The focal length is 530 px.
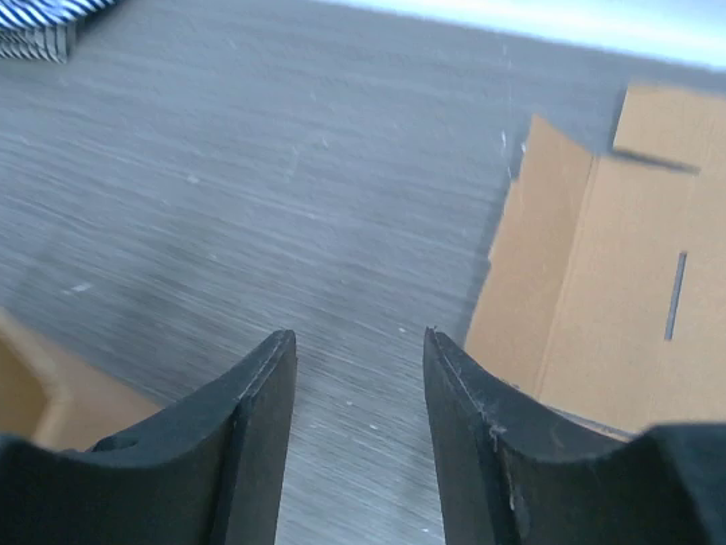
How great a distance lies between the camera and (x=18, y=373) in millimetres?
212

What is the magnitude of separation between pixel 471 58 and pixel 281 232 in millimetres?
209

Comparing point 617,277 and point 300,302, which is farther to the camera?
point 300,302

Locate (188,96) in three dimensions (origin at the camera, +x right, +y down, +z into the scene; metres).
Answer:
(-0.155, -0.157, 0.468)

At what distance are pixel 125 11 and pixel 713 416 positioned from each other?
609 mm

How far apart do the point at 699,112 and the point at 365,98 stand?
0.799 feet

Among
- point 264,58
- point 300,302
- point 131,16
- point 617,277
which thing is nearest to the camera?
point 617,277

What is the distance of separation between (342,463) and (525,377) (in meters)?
0.121

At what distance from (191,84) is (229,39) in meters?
0.058

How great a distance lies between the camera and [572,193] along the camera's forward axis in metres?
0.354

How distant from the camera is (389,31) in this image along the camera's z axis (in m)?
0.456

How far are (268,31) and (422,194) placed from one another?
23.3cm

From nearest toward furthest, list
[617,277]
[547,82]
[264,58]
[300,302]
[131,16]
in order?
[617,277] → [300,302] → [547,82] → [264,58] → [131,16]

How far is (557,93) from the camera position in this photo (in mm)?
398

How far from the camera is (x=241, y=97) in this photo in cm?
45.6

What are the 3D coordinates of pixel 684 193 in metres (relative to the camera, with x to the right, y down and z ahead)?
(0.213, -0.052, 0.346)

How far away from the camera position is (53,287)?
41.1 cm

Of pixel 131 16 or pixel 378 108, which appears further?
pixel 131 16

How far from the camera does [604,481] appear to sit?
0.143ft

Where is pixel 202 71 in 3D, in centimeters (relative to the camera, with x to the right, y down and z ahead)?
(-14.6, -18.2, 47.8)

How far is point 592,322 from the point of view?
325 millimetres

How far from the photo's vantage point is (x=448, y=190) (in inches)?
15.02

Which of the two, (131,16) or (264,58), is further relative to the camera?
(131,16)
